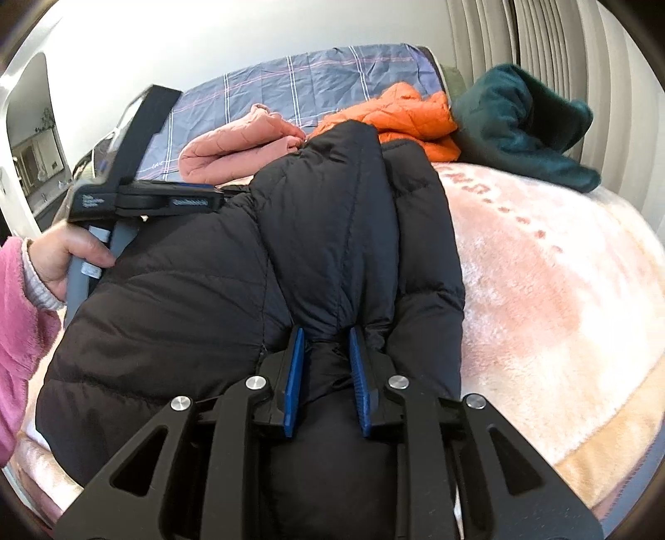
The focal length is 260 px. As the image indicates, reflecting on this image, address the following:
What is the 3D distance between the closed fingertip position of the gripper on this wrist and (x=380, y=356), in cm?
4.2

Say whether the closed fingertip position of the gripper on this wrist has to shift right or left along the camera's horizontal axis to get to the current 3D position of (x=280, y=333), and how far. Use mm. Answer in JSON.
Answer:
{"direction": "left", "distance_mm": 24}

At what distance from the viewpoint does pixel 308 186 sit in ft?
0.39

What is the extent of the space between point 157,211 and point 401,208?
0.14 metres

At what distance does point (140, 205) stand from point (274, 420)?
0.497 ft

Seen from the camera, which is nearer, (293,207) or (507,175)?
(293,207)

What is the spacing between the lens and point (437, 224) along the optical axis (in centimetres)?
11.8

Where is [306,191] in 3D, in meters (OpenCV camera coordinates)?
(-0.011, -0.039, 0.119)

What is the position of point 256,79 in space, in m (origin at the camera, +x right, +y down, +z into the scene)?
(-0.333, -0.866, 0.878)

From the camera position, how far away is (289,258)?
0.383ft

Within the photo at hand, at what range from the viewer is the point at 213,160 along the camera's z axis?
406 millimetres

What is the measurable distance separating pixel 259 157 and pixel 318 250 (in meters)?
0.36

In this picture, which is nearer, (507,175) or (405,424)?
(405,424)

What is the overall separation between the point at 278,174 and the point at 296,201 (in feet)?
0.08

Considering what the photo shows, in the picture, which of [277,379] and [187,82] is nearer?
[277,379]

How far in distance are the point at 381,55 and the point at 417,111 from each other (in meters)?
0.95

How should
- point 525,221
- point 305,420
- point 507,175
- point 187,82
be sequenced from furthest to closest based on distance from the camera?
1. point 187,82
2. point 507,175
3. point 525,221
4. point 305,420

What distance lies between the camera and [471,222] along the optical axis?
0.19 meters

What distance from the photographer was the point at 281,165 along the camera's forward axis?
13.3 cm

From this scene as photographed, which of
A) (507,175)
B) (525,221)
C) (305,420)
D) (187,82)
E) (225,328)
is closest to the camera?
(305,420)

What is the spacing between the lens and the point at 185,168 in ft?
1.28

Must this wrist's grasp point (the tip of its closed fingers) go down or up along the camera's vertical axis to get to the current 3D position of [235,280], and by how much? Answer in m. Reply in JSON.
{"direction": "up", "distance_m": 0.033}

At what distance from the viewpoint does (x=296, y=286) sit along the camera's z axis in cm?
11.6

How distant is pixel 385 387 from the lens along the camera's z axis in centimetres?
7.2

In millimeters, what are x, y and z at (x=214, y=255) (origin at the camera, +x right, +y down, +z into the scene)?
(-56, -8, 114)

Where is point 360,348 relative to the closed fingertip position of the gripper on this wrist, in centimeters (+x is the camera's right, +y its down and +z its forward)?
(1.0, -0.8, -3.5)

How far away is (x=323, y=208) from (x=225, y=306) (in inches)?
2.47
